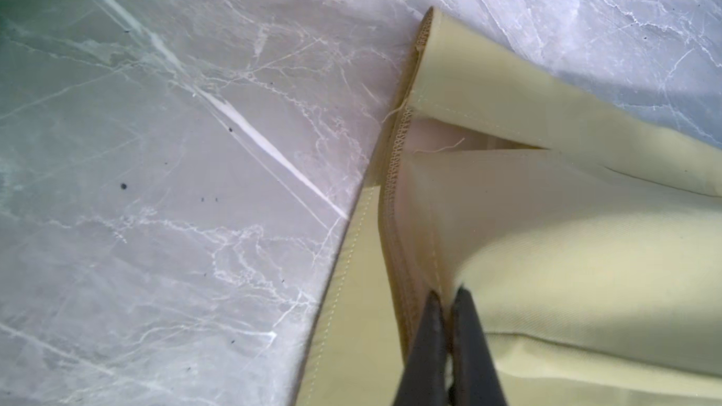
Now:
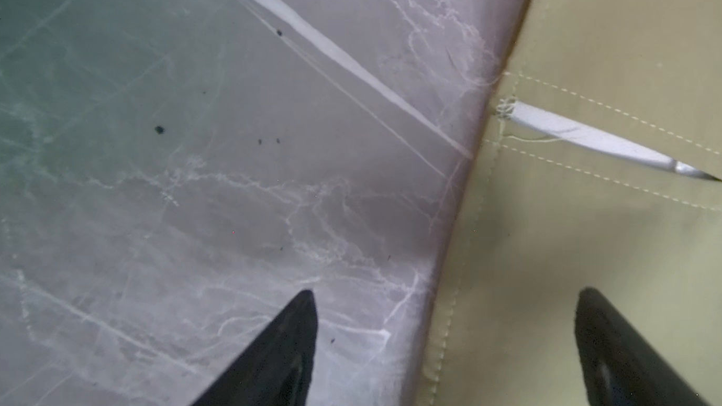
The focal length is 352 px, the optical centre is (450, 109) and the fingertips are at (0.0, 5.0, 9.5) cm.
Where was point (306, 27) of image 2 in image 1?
[249, 128]
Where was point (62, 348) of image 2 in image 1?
out of view
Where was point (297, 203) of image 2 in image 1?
[222, 243]
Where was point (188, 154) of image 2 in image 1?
[143, 205]
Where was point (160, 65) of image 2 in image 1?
[134, 141]
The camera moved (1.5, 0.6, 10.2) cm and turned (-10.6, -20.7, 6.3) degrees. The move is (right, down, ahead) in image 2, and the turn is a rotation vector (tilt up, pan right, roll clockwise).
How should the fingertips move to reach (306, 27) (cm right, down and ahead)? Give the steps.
Same point in image 1: (249, 128)
Lens distortion: small
Without the rotation = (249, 128) rotated by (10.6, 20.7, -6.3) degrees = (393, 77)
Shift in x = 393 - 306 = 87 px
Pixels from centre = 393 - 450 = -57 px
Depth = (focal length · move right - pixels from centre · move ahead) / shift = (352 · 1.5 - (-57) · 10.2) / 87 = (528 - (-581.4)) / 87 = 1109.4 / 87 = 12.8 cm
Right of the camera ≈ -5.2 cm
Down from the camera ≈ -2.8 cm
Offset = (right, down, depth) - fingertips = (-5.2, -2.8, 12.8) - (0.0, 5.0, 9.5) = (-5.2, -7.8, 3.3) cm
Between the fingers? no
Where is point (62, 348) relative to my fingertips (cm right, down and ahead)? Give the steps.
Same point in image 1: out of view, so can't triangulate
Depth by eye ≈ 12.2 cm
Right of the camera ≈ -13.5 cm
Down from the camera ≈ 7.8 cm
Offset = (right, down, depth) - fingertips = (-13.5, 7.8, 12.2) - (0.0, 5.0, 9.5) = (-13.5, 2.8, 2.7) cm
Between the fingers? no
